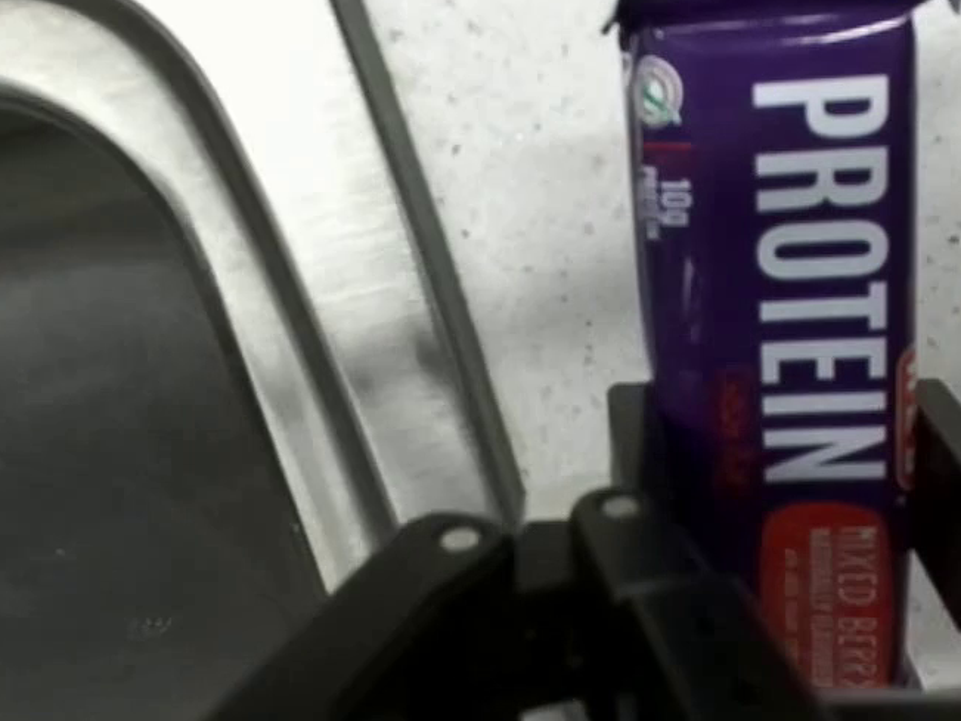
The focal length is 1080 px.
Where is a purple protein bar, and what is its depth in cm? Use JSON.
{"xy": [766, 22], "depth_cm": 12.9}
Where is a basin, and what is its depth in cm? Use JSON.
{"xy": [58, 380], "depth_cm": 36.0}
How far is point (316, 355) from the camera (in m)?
0.231
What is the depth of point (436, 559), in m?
0.118
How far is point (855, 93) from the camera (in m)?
0.130
